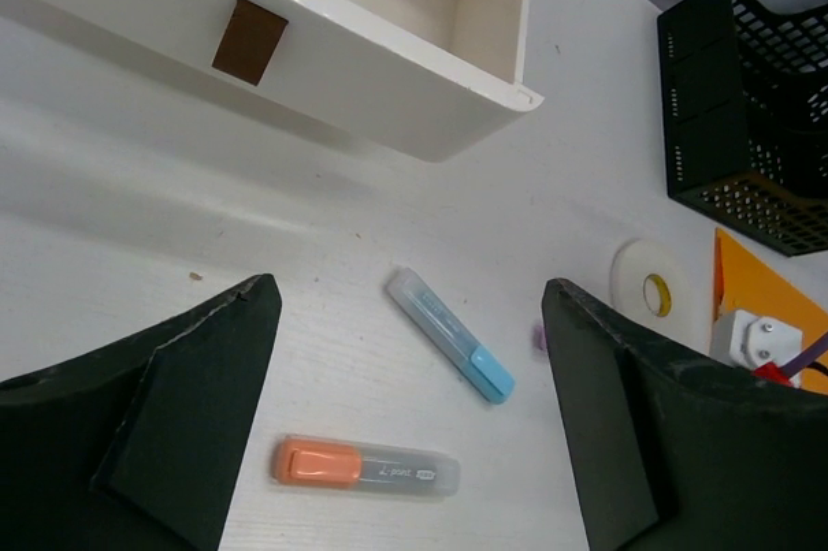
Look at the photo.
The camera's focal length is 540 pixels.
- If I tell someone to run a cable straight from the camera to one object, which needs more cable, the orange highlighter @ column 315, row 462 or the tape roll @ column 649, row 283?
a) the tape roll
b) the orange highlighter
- a
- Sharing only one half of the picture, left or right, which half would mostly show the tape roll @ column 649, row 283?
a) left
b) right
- b
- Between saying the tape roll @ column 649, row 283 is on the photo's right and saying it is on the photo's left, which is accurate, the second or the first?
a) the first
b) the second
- a
